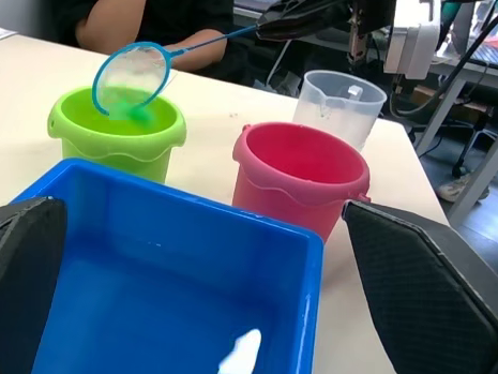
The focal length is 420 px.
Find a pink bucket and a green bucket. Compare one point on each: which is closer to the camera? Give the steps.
Pink bucket: at (274, 151), depth ≈ 38.2 cm
Green bucket: at (132, 146), depth ≈ 34.0 cm
Compare the depths: 34.0 < 38.2
Closer to the camera: green bucket
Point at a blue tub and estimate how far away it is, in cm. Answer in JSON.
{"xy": [171, 273], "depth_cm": 30.6}
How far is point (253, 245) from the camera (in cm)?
27.3
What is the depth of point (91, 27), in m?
0.882
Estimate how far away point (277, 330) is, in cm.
26.2
